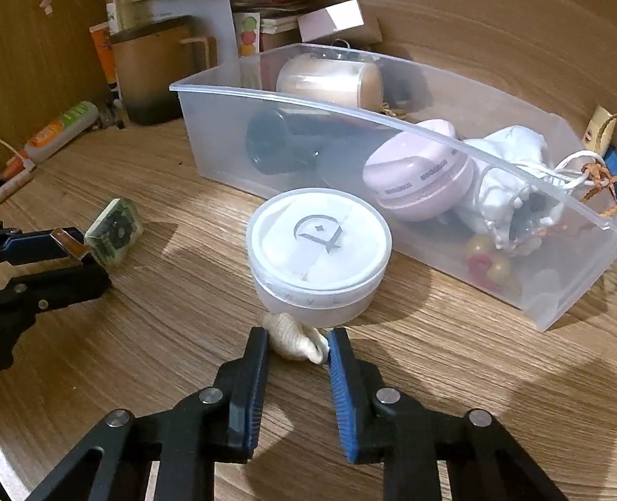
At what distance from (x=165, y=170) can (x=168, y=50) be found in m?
0.136

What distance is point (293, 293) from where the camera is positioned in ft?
0.383

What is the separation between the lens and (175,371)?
115mm

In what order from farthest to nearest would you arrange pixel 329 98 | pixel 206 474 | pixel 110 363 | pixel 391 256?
pixel 329 98, pixel 391 256, pixel 110 363, pixel 206 474

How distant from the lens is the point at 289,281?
0.385 feet

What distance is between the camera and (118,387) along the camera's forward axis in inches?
4.17

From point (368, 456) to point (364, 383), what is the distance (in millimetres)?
23

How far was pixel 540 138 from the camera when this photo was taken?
13.6cm

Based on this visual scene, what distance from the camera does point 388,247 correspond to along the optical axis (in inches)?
5.05

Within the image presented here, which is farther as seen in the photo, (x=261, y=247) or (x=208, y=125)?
(x=208, y=125)

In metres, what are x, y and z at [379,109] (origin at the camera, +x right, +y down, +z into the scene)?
(0.058, -0.113, 0.223)

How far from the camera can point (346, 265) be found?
122 mm

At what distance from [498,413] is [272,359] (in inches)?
4.20

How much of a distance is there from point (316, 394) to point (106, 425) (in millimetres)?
80

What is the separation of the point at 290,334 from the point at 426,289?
3.01 inches

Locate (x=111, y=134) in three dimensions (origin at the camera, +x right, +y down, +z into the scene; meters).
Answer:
(-0.223, -0.136, 0.278)

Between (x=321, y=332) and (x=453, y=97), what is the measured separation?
0.721 feet

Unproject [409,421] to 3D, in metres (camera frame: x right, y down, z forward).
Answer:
(0.024, 0.040, 0.061)

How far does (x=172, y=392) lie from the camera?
10.8 cm

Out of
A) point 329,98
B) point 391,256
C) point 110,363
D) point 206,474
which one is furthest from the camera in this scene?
point 329,98

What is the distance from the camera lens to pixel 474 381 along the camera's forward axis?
115mm

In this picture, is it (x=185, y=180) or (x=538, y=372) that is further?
(x=185, y=180)

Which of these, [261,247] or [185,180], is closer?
[261,247]
